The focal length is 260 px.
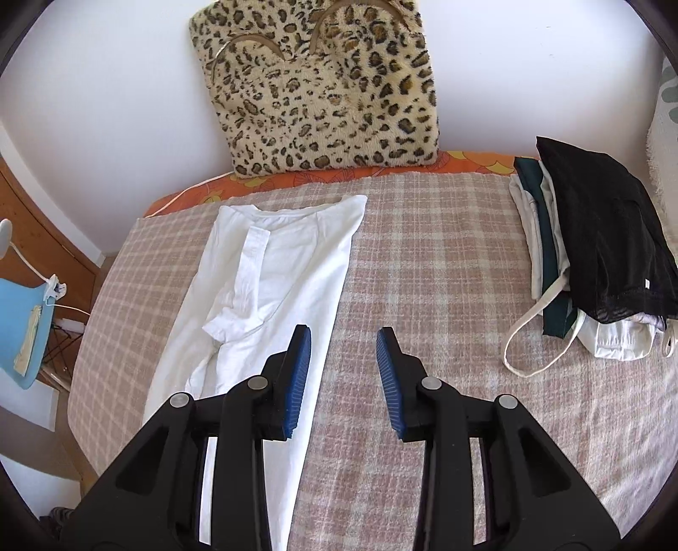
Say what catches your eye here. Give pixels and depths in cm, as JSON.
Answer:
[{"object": "checked blanket", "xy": [445, 263], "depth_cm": 25.7}, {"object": "leopard-print cushion", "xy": [326, 85], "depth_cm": 30.6}]

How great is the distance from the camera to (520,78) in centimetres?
26.0

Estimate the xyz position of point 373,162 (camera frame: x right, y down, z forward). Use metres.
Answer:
(0.047, -0.154, 0.363)

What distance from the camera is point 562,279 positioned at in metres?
0.17

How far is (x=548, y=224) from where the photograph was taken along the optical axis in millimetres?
201

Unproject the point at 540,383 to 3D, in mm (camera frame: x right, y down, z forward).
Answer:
(179, 105, 166)

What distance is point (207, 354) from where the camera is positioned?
0.26 metres

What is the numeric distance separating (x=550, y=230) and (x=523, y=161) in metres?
0.12

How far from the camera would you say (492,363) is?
0.19 meters

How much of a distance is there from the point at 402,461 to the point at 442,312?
0.462 ft

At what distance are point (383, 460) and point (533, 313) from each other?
0.18m

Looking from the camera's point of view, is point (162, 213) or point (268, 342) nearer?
point (268, 342)

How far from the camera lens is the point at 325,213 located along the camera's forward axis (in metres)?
0.33

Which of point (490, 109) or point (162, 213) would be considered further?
point (162, 213)

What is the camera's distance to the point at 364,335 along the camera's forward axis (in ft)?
0.78

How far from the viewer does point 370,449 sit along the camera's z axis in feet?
0.59

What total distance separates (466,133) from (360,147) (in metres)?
0.20

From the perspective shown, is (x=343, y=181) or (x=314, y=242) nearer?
(x=314, y=242)
